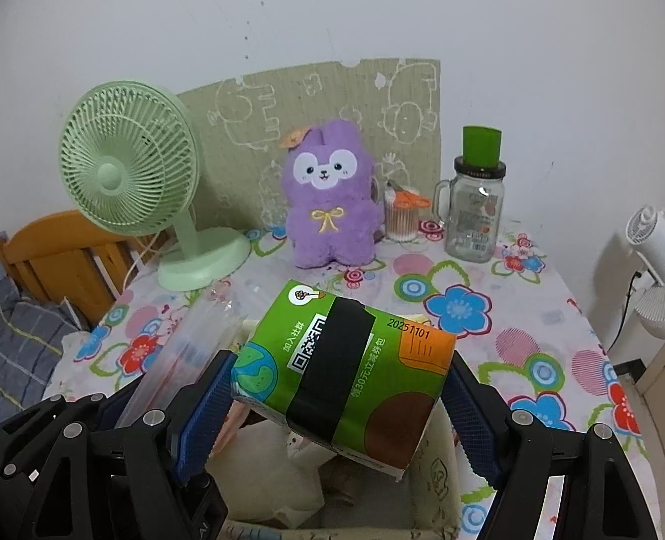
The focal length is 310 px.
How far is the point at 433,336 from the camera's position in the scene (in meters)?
0.10

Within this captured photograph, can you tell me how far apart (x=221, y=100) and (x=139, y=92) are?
21.4cm

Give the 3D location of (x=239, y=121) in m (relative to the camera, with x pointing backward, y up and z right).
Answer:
(-0.461, 0.251, -0.159)

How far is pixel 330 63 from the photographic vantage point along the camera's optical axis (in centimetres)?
39.6

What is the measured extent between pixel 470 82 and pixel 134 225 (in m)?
0.54

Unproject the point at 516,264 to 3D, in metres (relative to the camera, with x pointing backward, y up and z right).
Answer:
(-0.392, 0.010, 0.269)

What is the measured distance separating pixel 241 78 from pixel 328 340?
0.48 meters

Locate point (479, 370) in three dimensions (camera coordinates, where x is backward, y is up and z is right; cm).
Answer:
(-26.6, -9.9, 14.4)

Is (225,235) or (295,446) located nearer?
(295,446)

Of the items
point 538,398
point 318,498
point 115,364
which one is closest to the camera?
point 318,498

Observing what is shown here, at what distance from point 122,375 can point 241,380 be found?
12.51 inches

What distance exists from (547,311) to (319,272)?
31.3 cm

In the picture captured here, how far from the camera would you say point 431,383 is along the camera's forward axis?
9.1 cm

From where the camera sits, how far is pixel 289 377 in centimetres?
10.0

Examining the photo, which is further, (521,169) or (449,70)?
(521,169)

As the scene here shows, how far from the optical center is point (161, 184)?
30.9 centimetres

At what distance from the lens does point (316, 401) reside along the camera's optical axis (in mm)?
93

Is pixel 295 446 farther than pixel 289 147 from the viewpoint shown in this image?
No

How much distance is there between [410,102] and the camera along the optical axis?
0.42 m

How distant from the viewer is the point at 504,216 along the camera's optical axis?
1.657 feet

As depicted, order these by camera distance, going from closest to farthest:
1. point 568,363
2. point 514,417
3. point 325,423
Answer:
1. point 514,417
2. point 325,423
3. point 568,363

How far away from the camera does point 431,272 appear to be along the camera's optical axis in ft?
1.31

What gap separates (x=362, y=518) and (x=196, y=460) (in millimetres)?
169
